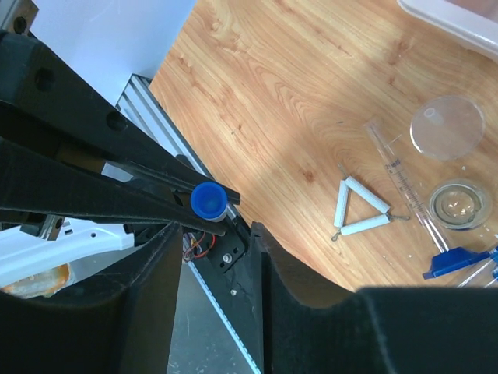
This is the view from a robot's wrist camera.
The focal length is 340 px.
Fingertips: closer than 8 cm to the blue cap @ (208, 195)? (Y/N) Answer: Y
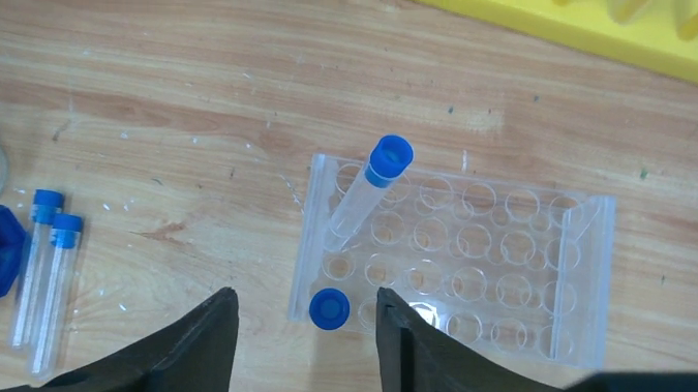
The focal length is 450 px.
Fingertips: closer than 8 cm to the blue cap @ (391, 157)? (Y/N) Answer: Y
